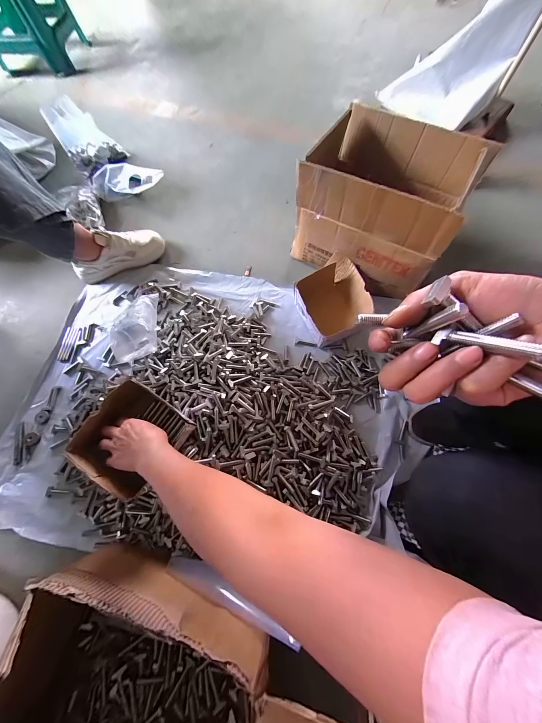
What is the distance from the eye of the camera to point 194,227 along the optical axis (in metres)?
0.843

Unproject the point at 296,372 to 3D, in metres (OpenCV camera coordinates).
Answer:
(0.062, 0.028, 0.605)

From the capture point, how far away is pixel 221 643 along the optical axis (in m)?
0.320

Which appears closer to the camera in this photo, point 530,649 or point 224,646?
point 530,649

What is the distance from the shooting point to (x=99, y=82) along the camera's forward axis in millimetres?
1230

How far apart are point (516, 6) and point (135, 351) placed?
141.0 centimetres

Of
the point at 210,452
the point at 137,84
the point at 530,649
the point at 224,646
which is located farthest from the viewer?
the point at 137,84

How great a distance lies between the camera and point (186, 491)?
266mm

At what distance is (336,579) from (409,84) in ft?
4.779

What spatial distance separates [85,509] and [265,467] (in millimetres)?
393

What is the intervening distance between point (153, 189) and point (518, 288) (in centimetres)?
106.5

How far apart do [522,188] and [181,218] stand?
117.8 cm

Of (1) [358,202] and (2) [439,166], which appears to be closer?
(1) [358,202]

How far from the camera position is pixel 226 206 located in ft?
2.779

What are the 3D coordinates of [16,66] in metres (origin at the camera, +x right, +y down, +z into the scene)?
(-1.223, -1.418, 1.209)

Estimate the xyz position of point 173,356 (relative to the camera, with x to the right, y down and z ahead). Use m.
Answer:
(-0.228, -0.012, 0.587)

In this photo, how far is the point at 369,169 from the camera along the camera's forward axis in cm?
67.8

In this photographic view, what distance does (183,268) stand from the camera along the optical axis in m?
0.763

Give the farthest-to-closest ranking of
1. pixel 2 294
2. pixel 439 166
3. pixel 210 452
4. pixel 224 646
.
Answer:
pixel 2 294 > pixel 439 166 > pixel 210 452 > pixel 224 646

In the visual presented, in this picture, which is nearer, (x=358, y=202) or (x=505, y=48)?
(x=358, y=202)

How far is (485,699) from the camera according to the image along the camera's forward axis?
9.8 centimetres

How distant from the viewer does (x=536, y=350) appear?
0.427 ft

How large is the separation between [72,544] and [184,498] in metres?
0.449
